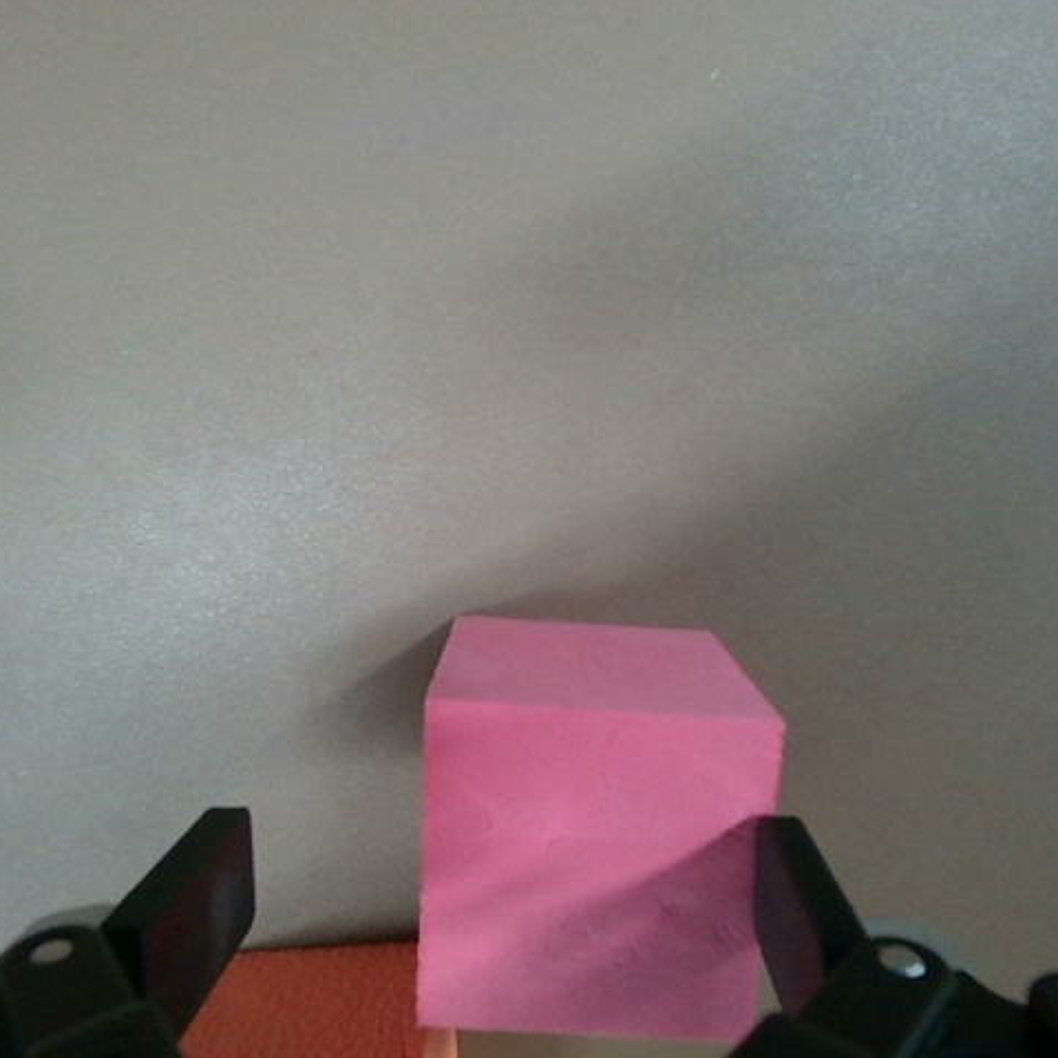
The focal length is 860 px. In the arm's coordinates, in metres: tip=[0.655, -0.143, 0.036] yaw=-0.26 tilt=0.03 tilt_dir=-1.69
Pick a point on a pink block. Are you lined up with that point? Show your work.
Pink block: at (604, 760)
Where the gripper would land: (505, 860)
Gap right in the picture ≈ 0.019 m
Gap up in the picture ≈ 0.027 m
Picture right, in the arm's axes = (cos(yaw), sin(yaw)) = (cos(-0.26), sin(-0.26)) = (0.966, -0.257)
Picture up, in the arm's axes = (-sin(yaw), cos(yaw)) = (0.257, 0.966)
Move = gap right · picture right + gap up · picture up = 0.019 · (0.966, -0.257) + 0.027 · (0.257, 0.966) = (0.025, 0.021) m
Goal = tip + move = (0.655, -0.143) + (0.025, 0.021) = (0.680, -0.122) m
Distance to move = √(0.025² + 0.021²) = 0.033 m
Lined up (within 0.02 m)? 0.033 ≥ 0.02, so no
